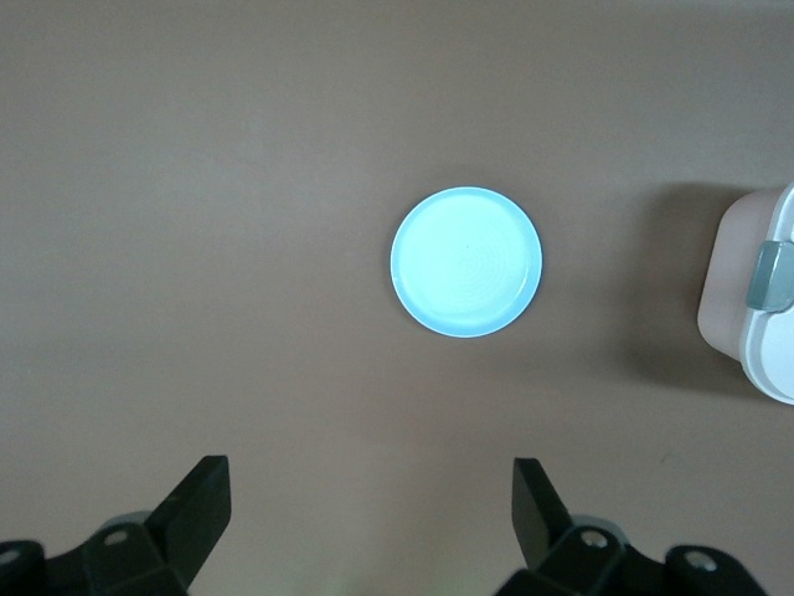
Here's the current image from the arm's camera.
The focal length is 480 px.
How about the blue plate @ (x=467, y=255), does it exceed 10 centimetres across? Write 1 for yes and 0 for no.
Answer:
1
How far off is the blue plate @ (x=467, y=255) from whoever took this picture, in centimetres? No need to be exact. Write numbers in words.
Answer:
Sixty-one centimetres
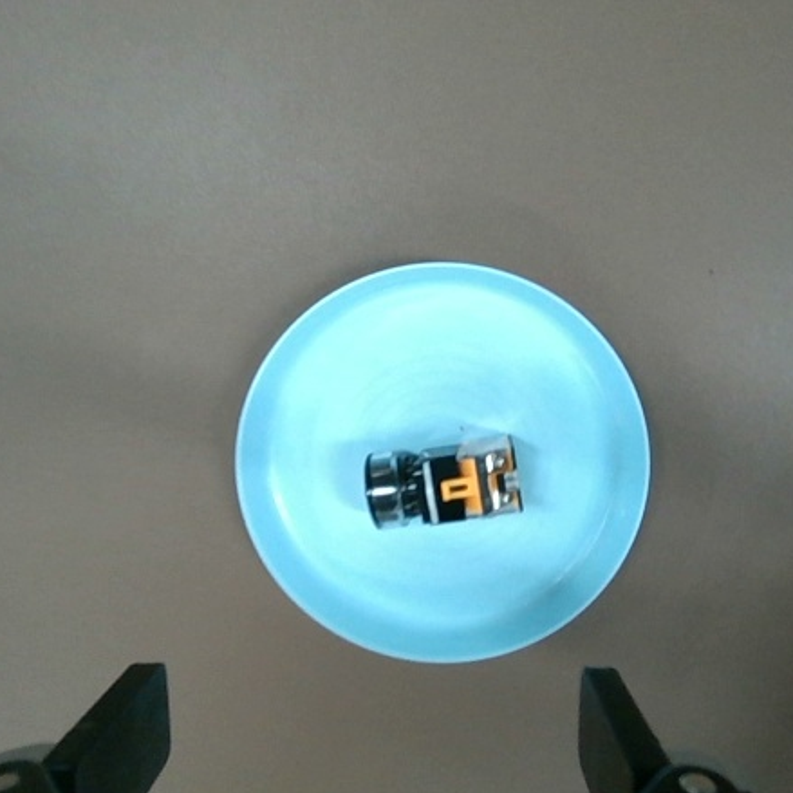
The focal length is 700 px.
How far off is the blue plate @ (x=438, y=353) from whoever took this picture, in centimetres? No need to be exact. Write numbers in words.
Answer:
Thirty-two centimetres
